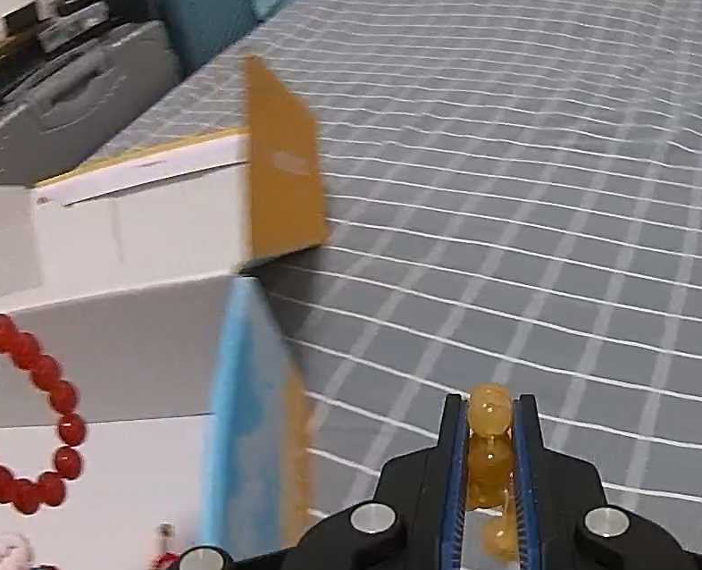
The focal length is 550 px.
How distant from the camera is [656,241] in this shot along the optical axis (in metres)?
0.408

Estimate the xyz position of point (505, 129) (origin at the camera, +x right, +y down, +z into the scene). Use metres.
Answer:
(0.173, -0.180, 0.600)

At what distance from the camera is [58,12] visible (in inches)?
35.65

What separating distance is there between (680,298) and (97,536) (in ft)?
1.498

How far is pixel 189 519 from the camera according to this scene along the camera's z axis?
0.321m

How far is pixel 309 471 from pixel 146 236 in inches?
12.60

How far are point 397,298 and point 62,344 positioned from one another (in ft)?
0.827

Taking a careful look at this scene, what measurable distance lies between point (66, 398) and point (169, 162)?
374mm

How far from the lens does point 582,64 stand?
2.267 ft

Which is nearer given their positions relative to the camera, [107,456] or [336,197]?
[107,456]

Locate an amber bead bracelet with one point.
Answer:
(488, 465)

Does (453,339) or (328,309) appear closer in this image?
(453,339)

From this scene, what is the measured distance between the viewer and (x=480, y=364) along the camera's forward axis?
358 mm

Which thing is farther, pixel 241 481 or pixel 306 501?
pixel 306 501

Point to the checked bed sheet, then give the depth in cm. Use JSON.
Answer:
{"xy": [660, 232], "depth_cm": 41.6}

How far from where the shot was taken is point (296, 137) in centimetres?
41.6

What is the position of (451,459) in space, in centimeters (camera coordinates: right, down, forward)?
(1.7, 3.1, 9.2)

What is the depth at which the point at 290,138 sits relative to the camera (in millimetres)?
396

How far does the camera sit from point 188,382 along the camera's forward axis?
0.352 m
